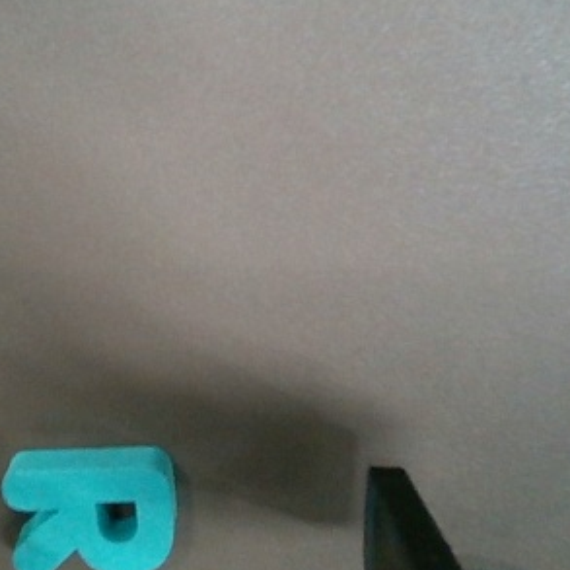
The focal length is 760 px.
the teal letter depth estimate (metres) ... 0.146
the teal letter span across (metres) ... 0.029
